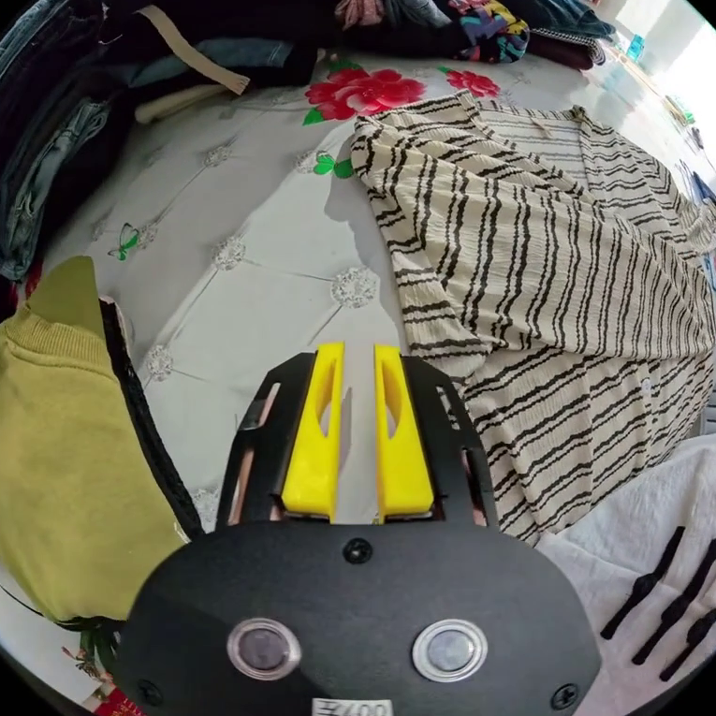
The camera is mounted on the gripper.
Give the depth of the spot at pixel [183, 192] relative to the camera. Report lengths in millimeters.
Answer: 223 millimeters
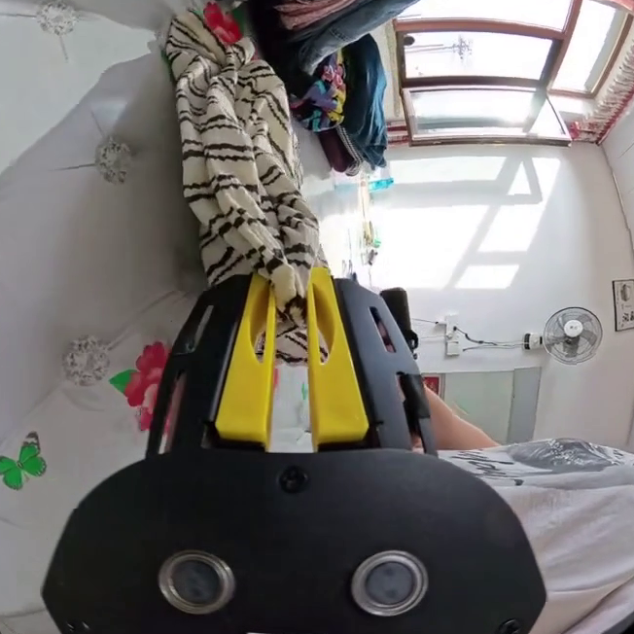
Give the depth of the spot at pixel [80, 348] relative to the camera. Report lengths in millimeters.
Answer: 135 millimeters
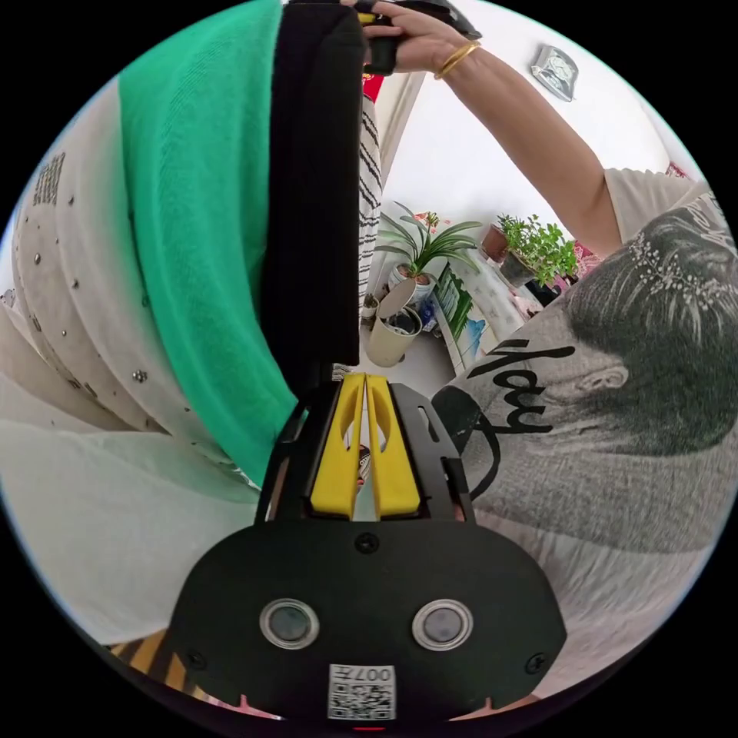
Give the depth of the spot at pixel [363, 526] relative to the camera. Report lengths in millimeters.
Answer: 50 millimeters
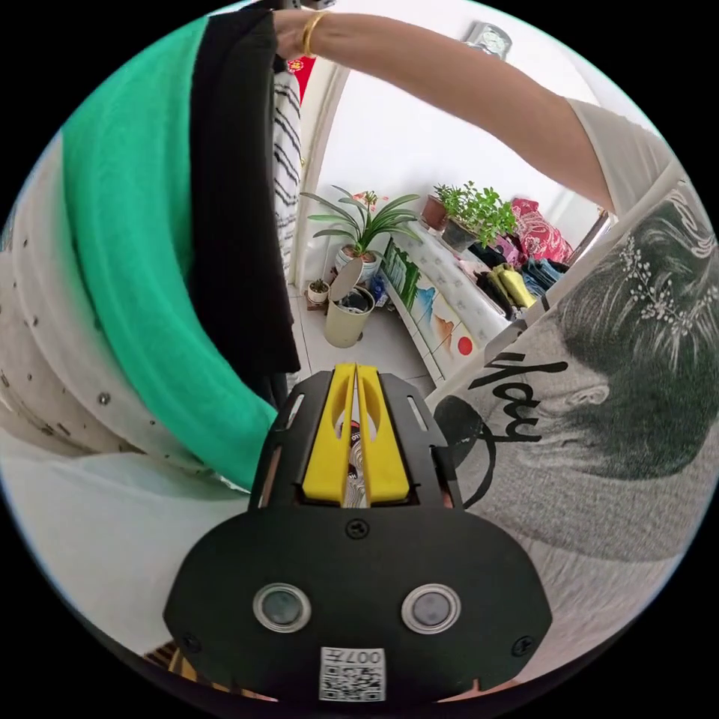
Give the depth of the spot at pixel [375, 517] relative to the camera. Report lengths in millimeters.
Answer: 49 millimeters
